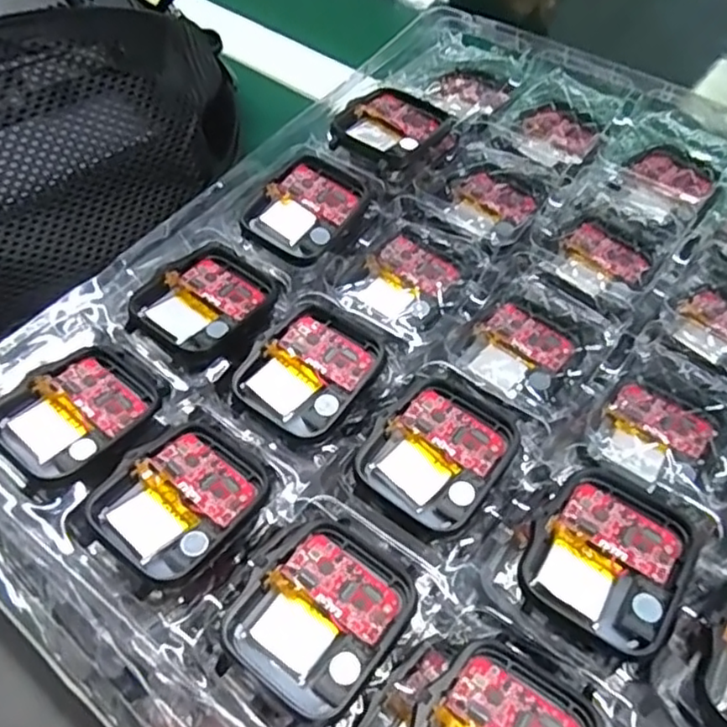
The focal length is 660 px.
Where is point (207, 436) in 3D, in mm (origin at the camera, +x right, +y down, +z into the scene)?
(-47, 22, 199)

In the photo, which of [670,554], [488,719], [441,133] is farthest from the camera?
[441,133]

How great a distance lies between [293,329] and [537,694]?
0.416ft

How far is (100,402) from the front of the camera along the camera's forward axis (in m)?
0.20

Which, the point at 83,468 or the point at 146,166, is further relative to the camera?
the point at 146,166

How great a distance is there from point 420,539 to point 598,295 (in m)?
0.12

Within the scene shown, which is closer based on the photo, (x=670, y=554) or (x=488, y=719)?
(x=488, y=719)

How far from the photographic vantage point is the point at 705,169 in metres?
0.27

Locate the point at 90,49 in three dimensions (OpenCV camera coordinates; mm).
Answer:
(-119, -137, 287)

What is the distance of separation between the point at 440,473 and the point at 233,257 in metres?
0.11

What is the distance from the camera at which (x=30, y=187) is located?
0.29 meters

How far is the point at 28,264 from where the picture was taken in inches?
11.53

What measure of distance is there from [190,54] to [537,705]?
0.34m

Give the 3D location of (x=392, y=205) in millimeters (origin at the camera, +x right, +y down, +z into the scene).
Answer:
(11, -61, 254)

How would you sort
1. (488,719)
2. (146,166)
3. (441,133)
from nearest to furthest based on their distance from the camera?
(488,719) → (441,133) → (146,166)

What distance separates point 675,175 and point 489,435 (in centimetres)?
16.7

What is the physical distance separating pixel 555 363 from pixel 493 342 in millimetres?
22

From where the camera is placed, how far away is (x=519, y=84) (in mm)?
298

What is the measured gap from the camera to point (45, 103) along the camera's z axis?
0.28m

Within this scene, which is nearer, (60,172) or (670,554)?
(670,554)

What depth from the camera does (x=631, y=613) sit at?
0.16 metres

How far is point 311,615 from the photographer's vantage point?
0.550 feet

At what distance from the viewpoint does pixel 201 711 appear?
170 millimetres
